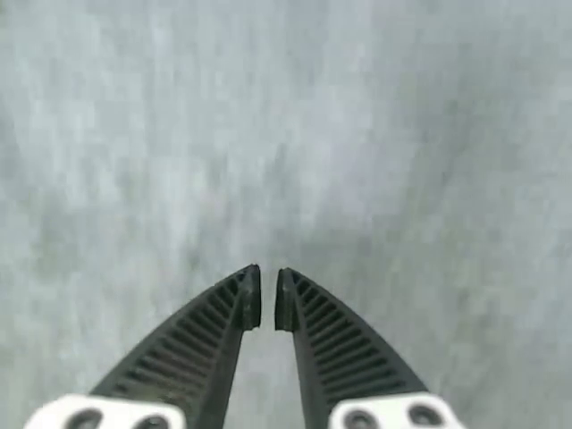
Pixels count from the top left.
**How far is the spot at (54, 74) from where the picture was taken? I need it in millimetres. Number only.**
144

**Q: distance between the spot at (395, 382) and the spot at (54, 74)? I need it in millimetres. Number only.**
149

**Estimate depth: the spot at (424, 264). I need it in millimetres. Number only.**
167

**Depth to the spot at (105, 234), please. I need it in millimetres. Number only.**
147

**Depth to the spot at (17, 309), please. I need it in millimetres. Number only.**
143

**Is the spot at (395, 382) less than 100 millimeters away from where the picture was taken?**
yes

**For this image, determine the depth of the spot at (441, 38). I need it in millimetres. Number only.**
167

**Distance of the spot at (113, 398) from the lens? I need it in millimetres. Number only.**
75

